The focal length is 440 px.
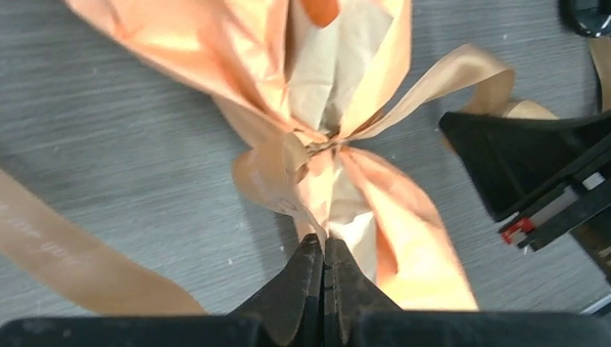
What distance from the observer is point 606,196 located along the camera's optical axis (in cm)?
20.4

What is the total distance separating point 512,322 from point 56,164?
237mm

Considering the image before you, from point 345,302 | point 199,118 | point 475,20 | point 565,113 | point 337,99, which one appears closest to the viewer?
point 345,302

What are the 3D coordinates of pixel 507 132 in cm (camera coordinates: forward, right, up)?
(25.4, 11.9, 2.4)

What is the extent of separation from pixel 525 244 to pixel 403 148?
11.4cm

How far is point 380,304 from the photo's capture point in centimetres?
8.5

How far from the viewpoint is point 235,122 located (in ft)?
0.71

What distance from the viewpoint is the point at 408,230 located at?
240mm

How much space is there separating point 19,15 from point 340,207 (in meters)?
0.17

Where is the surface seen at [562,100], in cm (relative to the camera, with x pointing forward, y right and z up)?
(40.0, 24.0, 6.8)

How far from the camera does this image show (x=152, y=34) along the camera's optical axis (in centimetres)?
17.8

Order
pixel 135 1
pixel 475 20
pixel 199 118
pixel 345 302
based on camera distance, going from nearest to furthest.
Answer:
pixel 345 302 → pixel 135 1 → pixel 199 118 → pixel 475 20

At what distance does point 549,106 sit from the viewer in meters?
0.39

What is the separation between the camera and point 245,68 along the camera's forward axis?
18.1 centimetres

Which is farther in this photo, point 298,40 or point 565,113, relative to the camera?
point 565,113

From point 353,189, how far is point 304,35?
83mm

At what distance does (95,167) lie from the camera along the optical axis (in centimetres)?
23.2

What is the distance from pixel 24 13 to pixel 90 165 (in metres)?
0.07

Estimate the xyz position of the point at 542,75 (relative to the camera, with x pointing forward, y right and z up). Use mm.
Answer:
(383, 210, 87)

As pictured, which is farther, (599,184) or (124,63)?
(124,63)

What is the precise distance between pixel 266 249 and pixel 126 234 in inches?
3.27

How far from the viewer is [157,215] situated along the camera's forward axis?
0.25 meters

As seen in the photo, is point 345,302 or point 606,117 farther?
point 606,117
